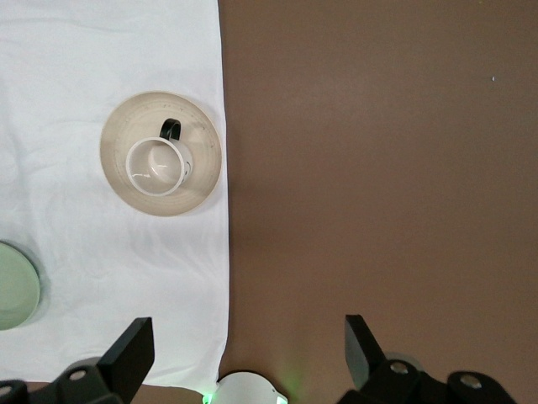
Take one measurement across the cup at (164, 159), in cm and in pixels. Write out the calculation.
Actual size ≈ 10.8 cm
Endpoints: (132, 184), (184, 145)
Size in pixels = √((184 - 132)² + (184 - 145)²) = 65 px
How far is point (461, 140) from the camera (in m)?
0.596
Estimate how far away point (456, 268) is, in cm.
64.6
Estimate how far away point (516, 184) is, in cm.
60.9
